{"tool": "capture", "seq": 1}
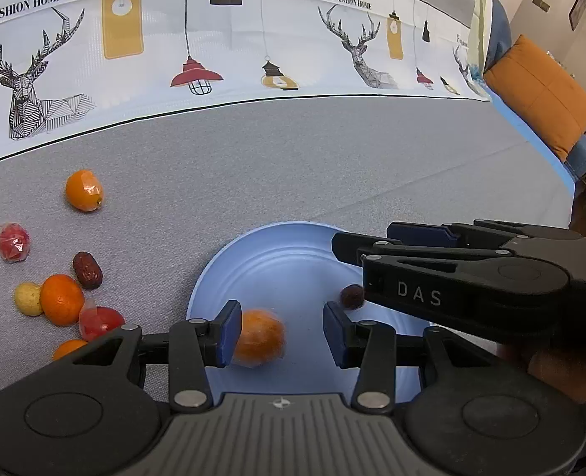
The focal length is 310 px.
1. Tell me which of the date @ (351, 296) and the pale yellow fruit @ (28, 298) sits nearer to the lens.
pale yellow fruit
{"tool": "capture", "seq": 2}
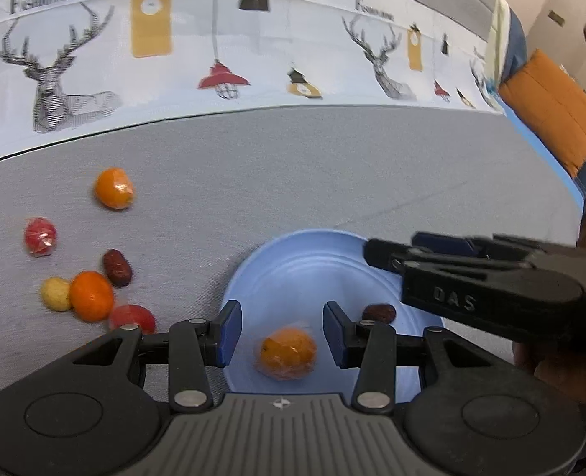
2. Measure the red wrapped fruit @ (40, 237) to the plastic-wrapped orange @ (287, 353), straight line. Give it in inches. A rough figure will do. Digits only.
8
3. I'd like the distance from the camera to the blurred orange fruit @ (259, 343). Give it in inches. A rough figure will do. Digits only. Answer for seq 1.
7
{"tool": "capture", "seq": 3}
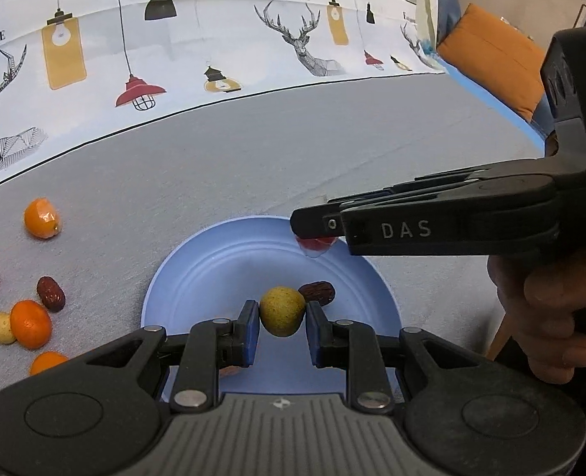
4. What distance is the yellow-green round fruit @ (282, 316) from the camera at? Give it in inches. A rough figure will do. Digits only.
5
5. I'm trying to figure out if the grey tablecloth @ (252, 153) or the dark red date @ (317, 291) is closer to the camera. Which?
dark red date
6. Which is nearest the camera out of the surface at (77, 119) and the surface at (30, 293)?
surface at (30, 293)
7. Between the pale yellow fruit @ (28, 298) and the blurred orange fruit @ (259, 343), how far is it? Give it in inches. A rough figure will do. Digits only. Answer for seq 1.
7
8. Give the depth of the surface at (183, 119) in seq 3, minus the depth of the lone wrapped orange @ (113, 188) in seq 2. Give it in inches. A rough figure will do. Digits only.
6
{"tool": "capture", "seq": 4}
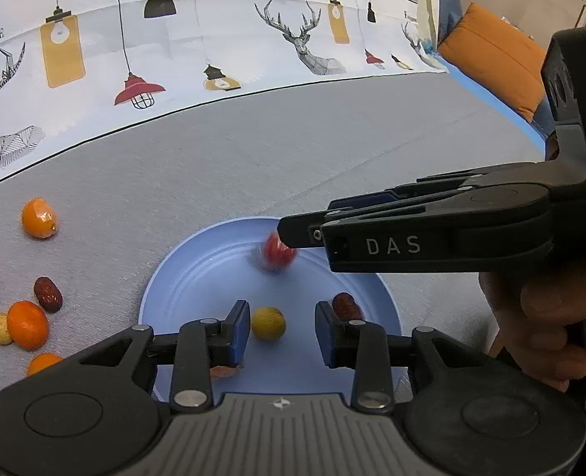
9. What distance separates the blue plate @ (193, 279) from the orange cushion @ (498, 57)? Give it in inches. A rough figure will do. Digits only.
57
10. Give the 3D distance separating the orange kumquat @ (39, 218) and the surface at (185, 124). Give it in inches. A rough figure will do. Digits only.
9
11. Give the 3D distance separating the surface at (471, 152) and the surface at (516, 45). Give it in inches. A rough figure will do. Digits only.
39
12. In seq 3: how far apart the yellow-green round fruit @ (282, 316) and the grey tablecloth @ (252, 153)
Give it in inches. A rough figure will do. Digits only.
11
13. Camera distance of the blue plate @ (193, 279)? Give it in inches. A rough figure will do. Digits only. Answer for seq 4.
9
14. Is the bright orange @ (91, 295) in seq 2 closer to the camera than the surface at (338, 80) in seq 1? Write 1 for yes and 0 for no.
1
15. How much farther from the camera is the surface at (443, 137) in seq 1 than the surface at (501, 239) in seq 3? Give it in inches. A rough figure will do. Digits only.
18
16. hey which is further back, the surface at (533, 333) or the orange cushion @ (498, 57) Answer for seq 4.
orange cushion @ (498, 57)
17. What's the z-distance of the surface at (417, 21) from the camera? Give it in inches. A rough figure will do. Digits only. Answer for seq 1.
25
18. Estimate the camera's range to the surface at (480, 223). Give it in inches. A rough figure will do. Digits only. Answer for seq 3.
4
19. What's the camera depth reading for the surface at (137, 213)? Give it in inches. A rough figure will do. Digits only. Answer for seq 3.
11
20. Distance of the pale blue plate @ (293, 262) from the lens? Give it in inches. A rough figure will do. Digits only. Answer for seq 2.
11
